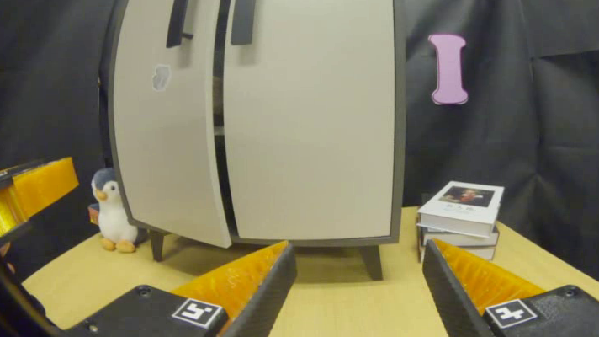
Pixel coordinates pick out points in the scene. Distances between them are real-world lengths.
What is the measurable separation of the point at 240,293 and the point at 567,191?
1159mm

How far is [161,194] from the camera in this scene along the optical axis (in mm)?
359

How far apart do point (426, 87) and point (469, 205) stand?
494 mm

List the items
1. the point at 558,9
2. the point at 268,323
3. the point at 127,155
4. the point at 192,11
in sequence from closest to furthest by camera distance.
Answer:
1. the point at 268,323
2. the point at 192,11
3. the point at 127,155
4. the point at 558,9

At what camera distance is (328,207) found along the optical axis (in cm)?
39.3

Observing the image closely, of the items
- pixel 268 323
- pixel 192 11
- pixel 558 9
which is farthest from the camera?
pixel 558 9

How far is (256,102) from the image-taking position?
35.7 centimetres

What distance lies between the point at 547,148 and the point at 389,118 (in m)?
0.893

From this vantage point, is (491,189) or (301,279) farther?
(491,189)

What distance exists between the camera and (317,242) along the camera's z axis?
0.412 metres

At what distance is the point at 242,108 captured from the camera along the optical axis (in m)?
0.361

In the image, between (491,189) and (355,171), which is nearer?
(355,171)

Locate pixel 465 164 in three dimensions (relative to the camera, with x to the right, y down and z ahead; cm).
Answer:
(60.1, -0.4, 84.6)

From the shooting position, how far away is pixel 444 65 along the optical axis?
0.753 m

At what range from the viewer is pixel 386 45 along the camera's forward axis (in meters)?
0.322

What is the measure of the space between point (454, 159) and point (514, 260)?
535 millimetres

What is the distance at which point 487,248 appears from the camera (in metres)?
0.430

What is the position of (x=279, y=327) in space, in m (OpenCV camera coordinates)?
(-0.046, 0.276, 0.347)

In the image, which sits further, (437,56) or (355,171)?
(437,56)

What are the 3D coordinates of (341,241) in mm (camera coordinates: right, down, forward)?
(62, 131, 406)

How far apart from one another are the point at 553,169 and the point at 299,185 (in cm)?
101.5

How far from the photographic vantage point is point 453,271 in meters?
0.101

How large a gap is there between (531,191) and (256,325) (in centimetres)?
119.6
